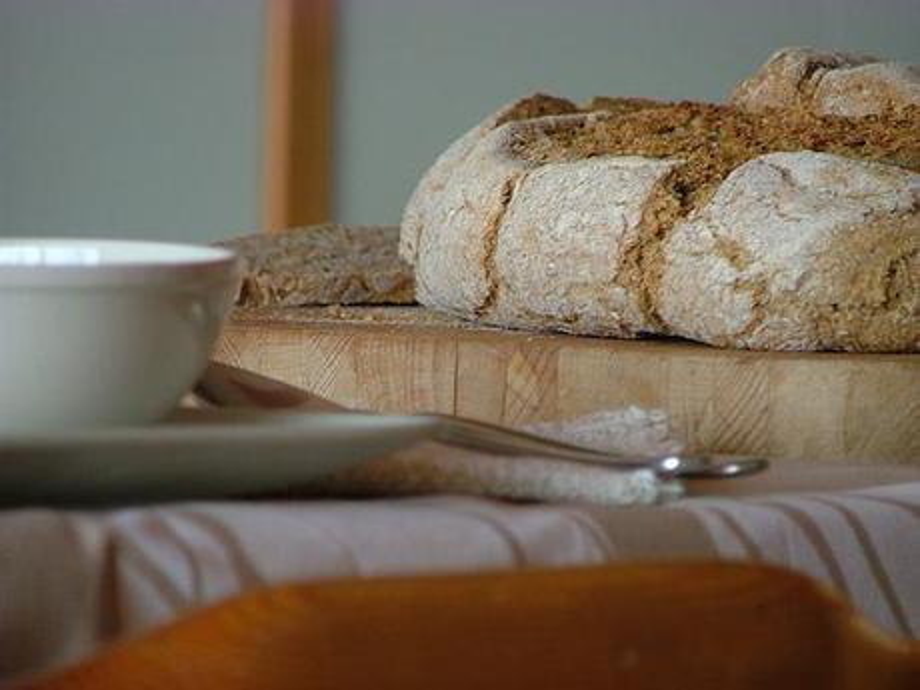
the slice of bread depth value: 1.51 m.
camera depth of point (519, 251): 1.31 m.
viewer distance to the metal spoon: 0.84 m.
